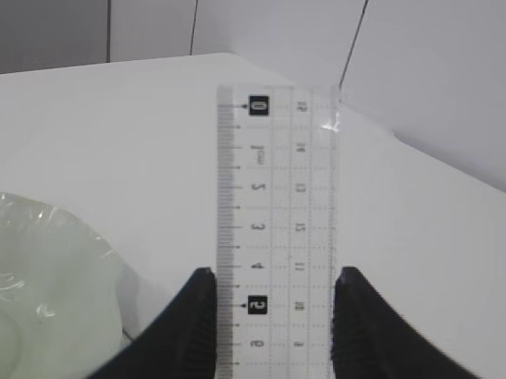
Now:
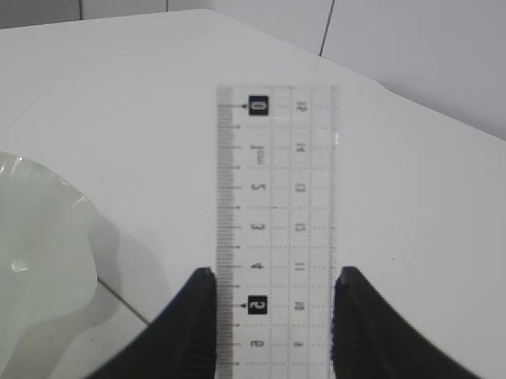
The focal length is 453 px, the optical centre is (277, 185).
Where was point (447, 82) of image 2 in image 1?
[456, 137]
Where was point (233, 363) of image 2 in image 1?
moved
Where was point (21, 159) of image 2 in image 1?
[56, 209]
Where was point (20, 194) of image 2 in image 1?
[53, 243]
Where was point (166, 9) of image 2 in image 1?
[190, 53]
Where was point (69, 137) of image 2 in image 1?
[96, 181]
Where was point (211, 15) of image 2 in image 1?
[232, 59]
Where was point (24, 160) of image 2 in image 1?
[59, 210]
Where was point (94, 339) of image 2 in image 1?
out of view
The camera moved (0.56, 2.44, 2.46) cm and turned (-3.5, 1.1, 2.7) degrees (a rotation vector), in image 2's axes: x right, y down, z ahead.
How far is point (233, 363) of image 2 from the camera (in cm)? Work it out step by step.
In image 1: it moved, so can't triangulate
Depth by eye ≈ 12.4 cm
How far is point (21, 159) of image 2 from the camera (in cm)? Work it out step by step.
In image 1: (56, 209)
Lens distortion: small
With the camera's turn undone = (56, 209) rotated by (3.5, -1.1, -2.7) degrees = (46, 192)
Disparity in y = 192 - 159 = 33 px
Pixels from centre = 192 - 185 = 7 px
Depth = (focal length × move down - pixels from centre × move ahead) / disparity = (453 × 2.44 - 7 × 2.46) / 33 = (1105.32 - 17.22) / 33 = 1088.1 / 33 = 33.0 cm
